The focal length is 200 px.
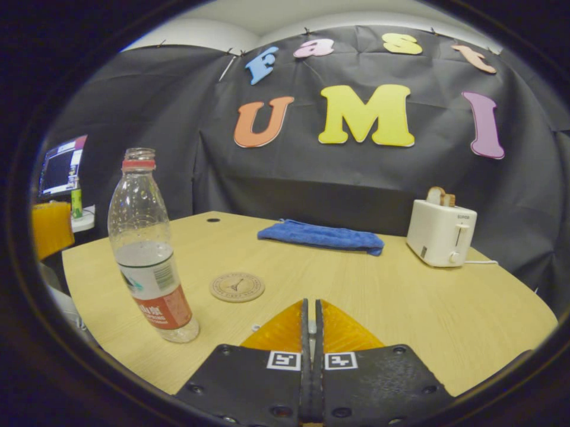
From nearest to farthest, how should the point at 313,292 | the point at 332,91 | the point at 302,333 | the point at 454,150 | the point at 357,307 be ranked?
the point at 302,333, the point at 357,307, the point at 313,292, the point at 454,150, the point at 332,91

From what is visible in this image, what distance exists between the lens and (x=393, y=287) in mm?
279

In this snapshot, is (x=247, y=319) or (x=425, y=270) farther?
(x=425, y=270)

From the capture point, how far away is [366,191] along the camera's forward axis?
61.0 cm

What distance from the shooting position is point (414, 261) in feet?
1.25

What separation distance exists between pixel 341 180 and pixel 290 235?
0.30 meters

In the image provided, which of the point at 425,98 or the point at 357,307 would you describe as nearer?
the point at 357,307

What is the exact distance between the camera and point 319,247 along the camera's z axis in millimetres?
502

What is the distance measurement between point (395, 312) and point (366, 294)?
6.8cm

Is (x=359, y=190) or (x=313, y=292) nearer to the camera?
(x=313, y=292)

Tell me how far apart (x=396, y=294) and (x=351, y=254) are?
204mm

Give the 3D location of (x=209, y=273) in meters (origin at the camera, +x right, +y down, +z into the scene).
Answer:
(-0.151, 0.130, 0.332)

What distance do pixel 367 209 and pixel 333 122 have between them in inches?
16.26

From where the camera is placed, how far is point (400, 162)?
0.53 m

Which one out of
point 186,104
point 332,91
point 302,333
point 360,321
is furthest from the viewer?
point 186,104

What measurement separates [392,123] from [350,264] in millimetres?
573

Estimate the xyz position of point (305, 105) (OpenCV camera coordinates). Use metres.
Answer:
(0.070, -0.548, 0.710)

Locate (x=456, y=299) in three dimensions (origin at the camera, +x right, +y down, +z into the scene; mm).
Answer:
(295, 176, 194)

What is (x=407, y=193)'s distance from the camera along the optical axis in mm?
534

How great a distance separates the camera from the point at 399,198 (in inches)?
21.84

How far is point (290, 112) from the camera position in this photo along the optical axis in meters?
0.75

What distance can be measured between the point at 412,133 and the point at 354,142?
224 millimetres

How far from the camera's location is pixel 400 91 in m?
0.48
